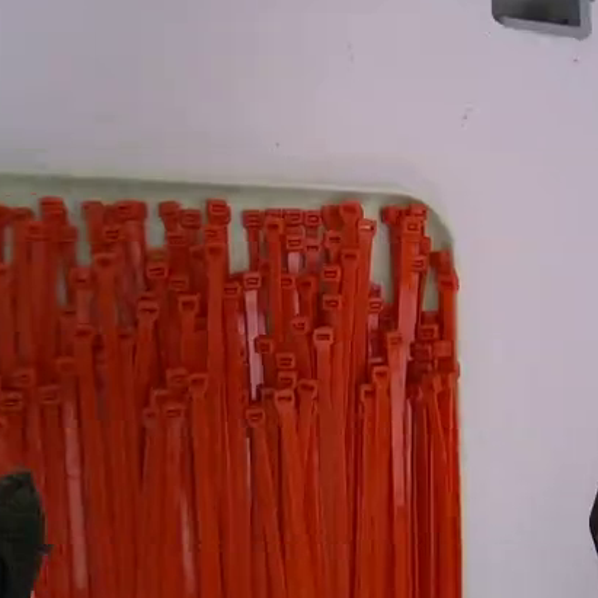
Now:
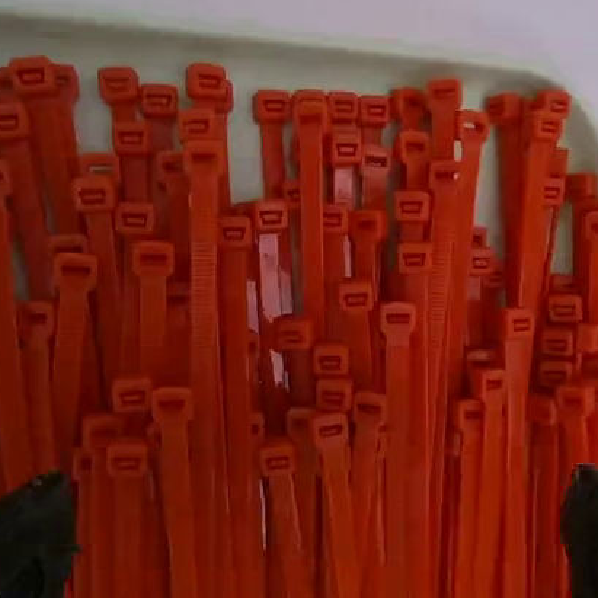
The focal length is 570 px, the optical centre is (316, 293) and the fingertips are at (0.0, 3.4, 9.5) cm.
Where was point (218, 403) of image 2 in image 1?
[222, 383]
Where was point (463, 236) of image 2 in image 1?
[361, 290]
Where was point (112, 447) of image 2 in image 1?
[166, 405]
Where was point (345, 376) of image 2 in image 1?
[293, 369]
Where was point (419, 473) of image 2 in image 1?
[338, 427]
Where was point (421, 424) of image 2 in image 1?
[338, 397]
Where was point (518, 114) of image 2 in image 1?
[396, 218]
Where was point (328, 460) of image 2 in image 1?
[283, 417]
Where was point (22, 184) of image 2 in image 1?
[121, 265]
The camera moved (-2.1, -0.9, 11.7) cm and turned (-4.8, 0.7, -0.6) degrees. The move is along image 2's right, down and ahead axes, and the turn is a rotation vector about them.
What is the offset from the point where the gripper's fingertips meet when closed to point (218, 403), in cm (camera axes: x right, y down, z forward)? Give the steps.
Same point in image 1: (222, 383)
Lens distortion: small
With the camera's turn undone = (222, 383) rotated by (4.8, -0.7, 0.6) degrees = (215, 334)
Parallax in y = 334 - 403 = -69 px
Pixels from centre = 334 - 293 = 41 px
Depth = (focal length * move down - pixels from centre * move ahead) / parallax = (570 * (-0.9) - 41 * 11.7) / (-69) = (-513 - 479.7) / (-69) = -992.7 / (-69) = 14.4 cm
Right of the camera = (x - centre x) * depth / focal length = (218 - 316) * 14.4 / 570 = -2.5 cm
Down from the camera = (y - centre y) * depth / focal length = (403 - 293) * 14.4 / 570 = 2.8 cm
Offset = (right, down, depth) - fingertips = (-2.5, 2.8, 14.4) - (0.0, 3.4, 9.5) = (-2.5, -0.6, 4.9) cm
If I closed now, would that point be between the fingertips? no
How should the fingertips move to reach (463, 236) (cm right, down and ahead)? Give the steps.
Same point in image 1: (361, 290)
Lens distortion: small
With the camera's turn undone = (361, 290) rotated by (4.8, -0.7, 0.6) degrees = (354, 243)
Parallax in x = 354 - 463 = -109 px
Pixels from centre = 354 - 316 = 38 px
Depth = (focal length * move right - pixels from centre * move ahead) / parallax = (570 * (-2.1) - 38 * 11.7) / (-109) = (-1197 - 444.6) / (-109) = -1641.6 / (-109) = 15.1 cm
Right of the camera = (x - centre x) * depth / focal length = (463 - 316) * 15.1 / 570 = 3.9 cm
Down from the camera = (y - centre y) * depth / focal length = (236 - 293) * 15.1 / 570 = -1.5 cm
Offset = (right, down, depth) - fingertips = (3.9, -1.5, 15.1) - (0.0, 3.4, 9.5) = (3.9, -4.9, 5.6) cm
If I closed now, would that point be between the fingertips? no
